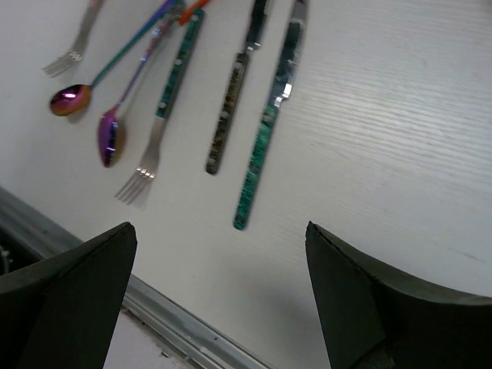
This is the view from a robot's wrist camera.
> Check whether the ornate iridescent handle at column 268, row 120 sits less than 20 cm away from the jaw tips. Answer yes or no.
yes
